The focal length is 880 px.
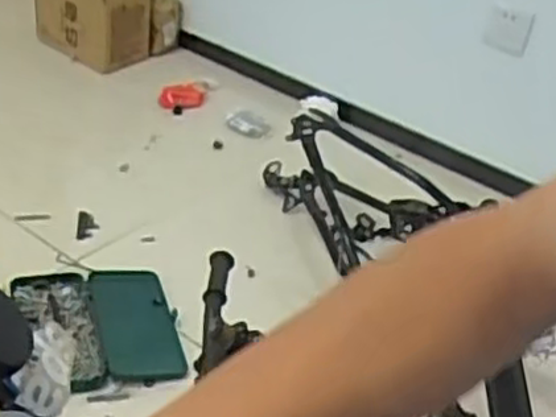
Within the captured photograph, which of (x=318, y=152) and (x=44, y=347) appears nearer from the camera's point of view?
(x=44, y=347)

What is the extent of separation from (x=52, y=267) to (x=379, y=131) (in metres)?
0.840

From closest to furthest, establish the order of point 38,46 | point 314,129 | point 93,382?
1. point 93,382
2. point 314,129
3. point 38,46

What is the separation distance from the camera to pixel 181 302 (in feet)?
4.630

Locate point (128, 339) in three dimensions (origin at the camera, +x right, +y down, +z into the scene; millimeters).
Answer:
(-229, 201, 1327)

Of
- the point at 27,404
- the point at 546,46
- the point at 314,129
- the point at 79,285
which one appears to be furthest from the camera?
the point at 546,46

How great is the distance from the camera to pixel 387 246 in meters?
1.602

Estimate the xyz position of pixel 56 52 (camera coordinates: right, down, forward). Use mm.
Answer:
(-526, -371, 2057)

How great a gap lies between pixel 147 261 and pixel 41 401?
103.3 cm

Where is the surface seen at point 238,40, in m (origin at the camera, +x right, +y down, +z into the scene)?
(-0.099, -0.417, 2.173)

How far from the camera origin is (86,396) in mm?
1227

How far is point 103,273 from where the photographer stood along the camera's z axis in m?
1.440

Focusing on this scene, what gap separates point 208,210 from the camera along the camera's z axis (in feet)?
5.418

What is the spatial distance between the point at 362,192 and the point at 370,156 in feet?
0.385

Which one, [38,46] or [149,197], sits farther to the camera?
[38,46]

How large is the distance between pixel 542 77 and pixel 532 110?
0.081 m

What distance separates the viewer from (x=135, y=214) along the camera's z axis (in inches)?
62.58

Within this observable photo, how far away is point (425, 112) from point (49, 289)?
0.908 metres

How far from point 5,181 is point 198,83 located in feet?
1.886

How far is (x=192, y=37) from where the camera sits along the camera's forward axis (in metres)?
2.241

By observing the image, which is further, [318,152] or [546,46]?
[546,46]

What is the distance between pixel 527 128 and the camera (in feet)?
6.183

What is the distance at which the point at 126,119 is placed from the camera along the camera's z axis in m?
1.852
